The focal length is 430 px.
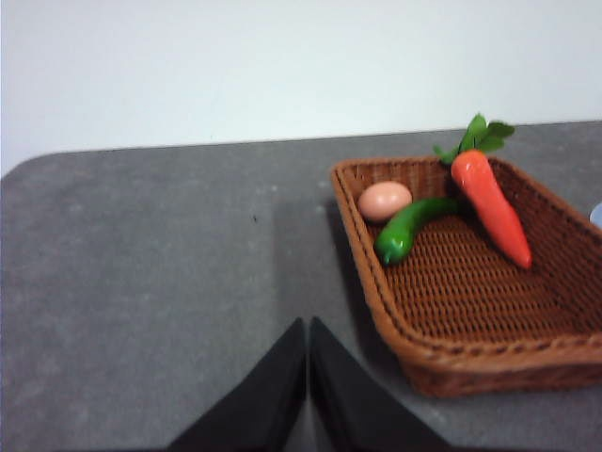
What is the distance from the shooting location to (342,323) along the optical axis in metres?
0.34

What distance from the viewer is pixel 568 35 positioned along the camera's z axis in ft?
2.37

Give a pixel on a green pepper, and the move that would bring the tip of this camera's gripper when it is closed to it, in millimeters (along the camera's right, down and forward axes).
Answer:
(409,227), offset (91, -29, 266)

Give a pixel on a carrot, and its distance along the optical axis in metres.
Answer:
(494, 201), 0.405 metres

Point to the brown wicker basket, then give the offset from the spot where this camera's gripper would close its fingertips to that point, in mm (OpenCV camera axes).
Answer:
(470, 312), offset (124, 36, 206)

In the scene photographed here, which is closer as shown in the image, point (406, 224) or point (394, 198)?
point (406, 224)

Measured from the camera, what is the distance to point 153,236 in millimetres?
458

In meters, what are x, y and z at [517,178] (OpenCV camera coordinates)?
(0.210, -0.048, 0.430)

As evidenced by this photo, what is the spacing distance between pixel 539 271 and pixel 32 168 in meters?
0.68

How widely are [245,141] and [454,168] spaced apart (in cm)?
40.1

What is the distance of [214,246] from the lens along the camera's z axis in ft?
1.45

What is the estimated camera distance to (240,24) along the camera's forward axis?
639 millimetres

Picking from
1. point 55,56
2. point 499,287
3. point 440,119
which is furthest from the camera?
point 440,119

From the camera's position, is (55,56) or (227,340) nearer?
(227,340)

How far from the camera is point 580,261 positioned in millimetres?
331

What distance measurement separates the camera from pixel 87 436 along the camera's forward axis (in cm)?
25.5

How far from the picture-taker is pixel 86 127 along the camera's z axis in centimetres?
68.3

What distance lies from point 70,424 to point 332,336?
237 millimetres

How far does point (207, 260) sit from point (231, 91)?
36.7 cm

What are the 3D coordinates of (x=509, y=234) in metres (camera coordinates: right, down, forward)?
(0.179, 0.007, 0.381)
